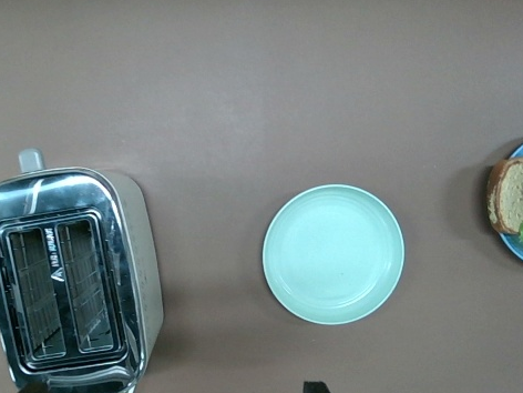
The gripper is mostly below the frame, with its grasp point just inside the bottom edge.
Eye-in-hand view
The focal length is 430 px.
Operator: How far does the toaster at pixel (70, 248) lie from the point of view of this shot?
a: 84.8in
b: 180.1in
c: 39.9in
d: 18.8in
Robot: d
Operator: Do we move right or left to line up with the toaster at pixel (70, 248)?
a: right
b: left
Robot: b
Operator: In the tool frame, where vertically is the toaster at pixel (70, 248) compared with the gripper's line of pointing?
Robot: Up 0.5in.
